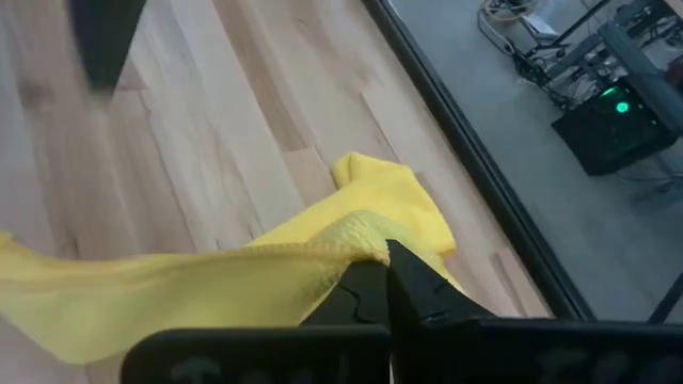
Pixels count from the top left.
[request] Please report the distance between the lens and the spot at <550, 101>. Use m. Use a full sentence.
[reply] In this image, the depth of the spot at <550, 101> is roughly 2.628 metres.
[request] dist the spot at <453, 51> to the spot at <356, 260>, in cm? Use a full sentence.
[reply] The spot at <453, 51> and the spot at <356, 260> sit about 258.9 centimetres from each other.
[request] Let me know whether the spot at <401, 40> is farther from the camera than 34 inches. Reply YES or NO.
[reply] NO.
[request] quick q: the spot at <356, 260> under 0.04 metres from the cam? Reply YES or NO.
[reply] NO.
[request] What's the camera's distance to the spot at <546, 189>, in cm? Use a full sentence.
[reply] In camera coordinates, the spot at <546, 189> has a depth of 206.7 centimetres.
